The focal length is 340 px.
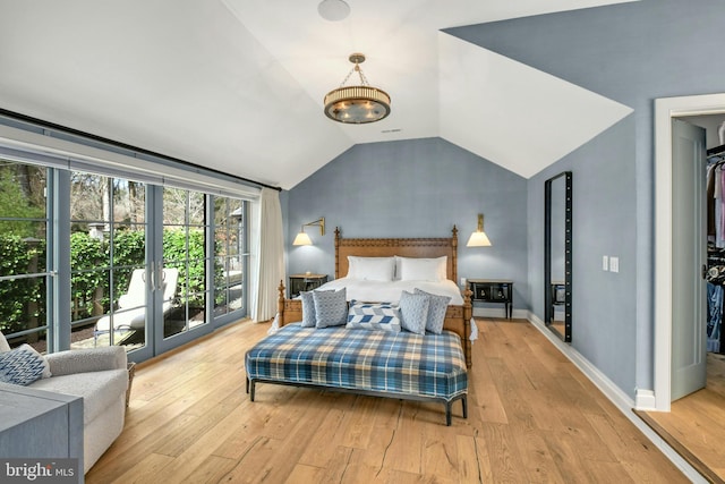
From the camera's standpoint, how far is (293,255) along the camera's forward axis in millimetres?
5988

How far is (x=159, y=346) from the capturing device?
3.69 m

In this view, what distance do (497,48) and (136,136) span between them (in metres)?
3.10

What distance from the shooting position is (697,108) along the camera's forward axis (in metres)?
2.23

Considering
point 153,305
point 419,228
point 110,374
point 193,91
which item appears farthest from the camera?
point 419,228

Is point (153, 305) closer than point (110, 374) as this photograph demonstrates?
No

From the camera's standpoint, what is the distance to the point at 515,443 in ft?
6.97

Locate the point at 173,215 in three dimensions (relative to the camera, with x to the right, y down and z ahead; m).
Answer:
(-2.18, -0.30, 3.96)

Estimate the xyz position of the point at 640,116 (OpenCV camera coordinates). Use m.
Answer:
(1.88, -0.85, 2.32)

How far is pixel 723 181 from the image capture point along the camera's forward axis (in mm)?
3076

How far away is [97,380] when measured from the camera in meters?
2.05

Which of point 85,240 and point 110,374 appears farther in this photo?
point 85,240

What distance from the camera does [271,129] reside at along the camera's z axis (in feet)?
13.1

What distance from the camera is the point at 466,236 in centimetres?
530

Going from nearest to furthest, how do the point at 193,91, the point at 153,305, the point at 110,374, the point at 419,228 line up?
the point at 110,374 < the point at 193,91 < the point at 153,305 < the point at 419,228

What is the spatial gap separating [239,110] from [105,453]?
2.89 metres

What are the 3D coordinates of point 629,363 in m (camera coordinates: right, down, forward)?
(1.90, 0.86, 2.45)

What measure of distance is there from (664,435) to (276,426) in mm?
2393

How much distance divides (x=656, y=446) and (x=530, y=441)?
28.8 inches

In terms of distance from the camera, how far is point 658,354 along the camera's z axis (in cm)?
228

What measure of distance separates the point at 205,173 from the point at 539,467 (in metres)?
4.25

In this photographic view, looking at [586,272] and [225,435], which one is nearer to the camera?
[225,435]

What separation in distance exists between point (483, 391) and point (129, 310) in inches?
134
